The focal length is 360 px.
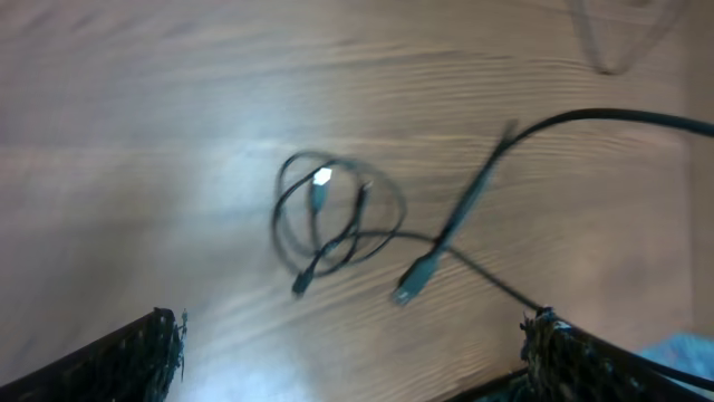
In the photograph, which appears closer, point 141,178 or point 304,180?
point 141,178

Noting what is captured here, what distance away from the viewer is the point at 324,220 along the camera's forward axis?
426 millimetres

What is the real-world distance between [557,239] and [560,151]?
146 millimetres

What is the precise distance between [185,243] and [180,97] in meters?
0.147

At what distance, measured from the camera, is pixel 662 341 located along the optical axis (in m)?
0.734

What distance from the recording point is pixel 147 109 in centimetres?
35.0

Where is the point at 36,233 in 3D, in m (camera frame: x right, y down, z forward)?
(-0.282, 0.028, 0.315)

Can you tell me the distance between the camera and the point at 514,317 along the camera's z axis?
55.8 cm

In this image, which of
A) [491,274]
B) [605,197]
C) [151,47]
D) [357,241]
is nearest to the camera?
[151,47]

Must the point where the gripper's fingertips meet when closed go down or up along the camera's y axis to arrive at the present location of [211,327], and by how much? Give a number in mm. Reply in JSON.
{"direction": "down", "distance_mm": 98}

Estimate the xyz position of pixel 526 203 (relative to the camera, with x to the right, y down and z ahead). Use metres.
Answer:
(0.263, 0.003, 0.566)

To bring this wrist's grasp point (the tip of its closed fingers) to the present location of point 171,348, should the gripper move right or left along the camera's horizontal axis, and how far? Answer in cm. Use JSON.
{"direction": "left", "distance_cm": 4.7}

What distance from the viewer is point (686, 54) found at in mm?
750

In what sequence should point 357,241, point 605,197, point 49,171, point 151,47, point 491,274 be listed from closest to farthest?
point 49,171
point 151,47
point 357,241
point 491,274
point 605,197

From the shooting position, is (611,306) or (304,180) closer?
(304,180)

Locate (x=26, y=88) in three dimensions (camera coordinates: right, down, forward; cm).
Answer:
(-28.8, -9.8, 31.1)

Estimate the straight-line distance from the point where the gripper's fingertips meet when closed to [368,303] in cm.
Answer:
36.9

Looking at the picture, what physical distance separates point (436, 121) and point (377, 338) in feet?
0.973

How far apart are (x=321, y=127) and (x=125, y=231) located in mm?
228

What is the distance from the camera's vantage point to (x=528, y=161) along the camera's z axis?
1.859 feet

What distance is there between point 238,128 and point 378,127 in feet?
0.556

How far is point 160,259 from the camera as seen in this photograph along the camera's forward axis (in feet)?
1.166

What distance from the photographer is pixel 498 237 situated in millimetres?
542

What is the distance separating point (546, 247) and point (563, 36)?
0.353m

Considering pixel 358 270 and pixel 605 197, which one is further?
pixel 605 197

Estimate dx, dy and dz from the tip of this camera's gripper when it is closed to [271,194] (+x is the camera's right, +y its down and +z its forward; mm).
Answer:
(-94, -41, 306)

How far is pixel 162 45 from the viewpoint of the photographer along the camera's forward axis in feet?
1.164
